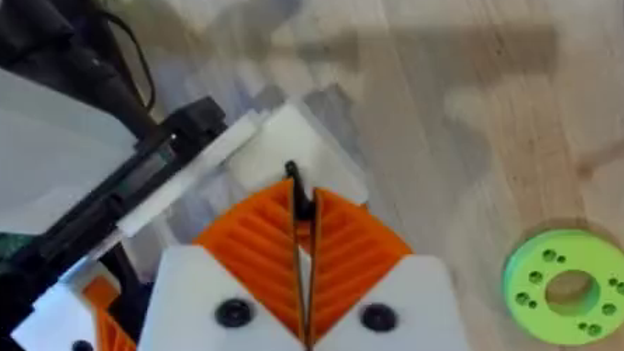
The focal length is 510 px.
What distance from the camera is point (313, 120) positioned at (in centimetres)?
21.4

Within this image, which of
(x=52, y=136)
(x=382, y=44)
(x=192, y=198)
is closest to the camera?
(x=52, y=136)

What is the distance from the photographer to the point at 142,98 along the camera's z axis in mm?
399

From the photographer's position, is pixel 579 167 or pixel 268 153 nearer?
pixel 268 153

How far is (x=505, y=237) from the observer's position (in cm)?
39.2

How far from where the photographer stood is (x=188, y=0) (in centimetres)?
37.6

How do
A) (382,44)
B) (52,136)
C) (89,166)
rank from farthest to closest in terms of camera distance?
(382,44) → (89,166) → (52,136)

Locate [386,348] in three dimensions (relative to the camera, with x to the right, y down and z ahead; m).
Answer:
(0.017, 0.041, 0.121)

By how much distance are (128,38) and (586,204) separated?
362 mm

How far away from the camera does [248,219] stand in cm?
17.4

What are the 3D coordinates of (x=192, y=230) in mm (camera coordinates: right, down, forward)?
(-99, 46, 422)

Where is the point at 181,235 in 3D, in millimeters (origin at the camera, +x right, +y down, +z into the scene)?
(-109, 50, 424)

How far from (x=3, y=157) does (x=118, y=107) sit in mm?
61

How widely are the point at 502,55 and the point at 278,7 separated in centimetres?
16.1

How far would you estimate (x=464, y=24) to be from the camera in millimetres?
357

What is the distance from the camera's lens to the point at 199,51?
15.12 inches

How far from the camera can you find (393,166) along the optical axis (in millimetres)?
389

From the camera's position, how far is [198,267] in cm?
15.6

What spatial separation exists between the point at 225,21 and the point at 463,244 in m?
0.246

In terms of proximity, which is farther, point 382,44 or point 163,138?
point 382,44

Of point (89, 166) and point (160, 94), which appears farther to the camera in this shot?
point (160, 94)

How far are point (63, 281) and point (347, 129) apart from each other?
0.733 feet

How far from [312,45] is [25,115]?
24.8 cm
